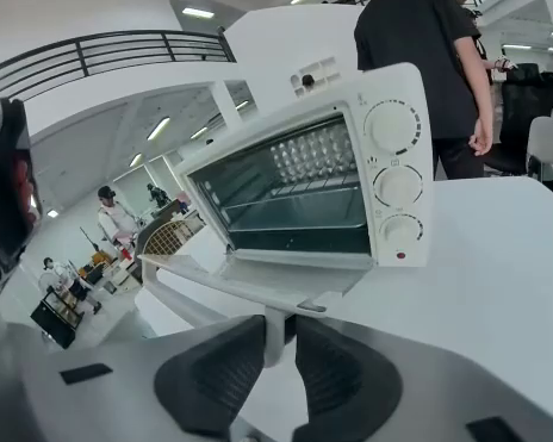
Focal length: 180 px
Input: How far is the surface at (336, 201) from me, looking through this camera? Answer in a sentence.
Output: The distance between the lens and the surface at (336, 201) is 0.347m.
Input: Does the camera see the surface at (390, 232) at a greater distance than the surface at (203, 238)?
Output: No
Input: What's farther from the viewpoint: the surface at (161, 114) or the surface at (206, 216)? Answer in a sentence.
Output: Of the surface at (161, 114) and the surface at (206, 216), the more remote from the camera is the surface at (161, 114).
Input: If you measured straight from the surface at (283, 93) to the surface at (203, 238) with a ruler, what would you get? Answer in a sentence.
Output: The actual distance between the surface at (283, 93) and the surface at (203, 238) is close to 3.400m.
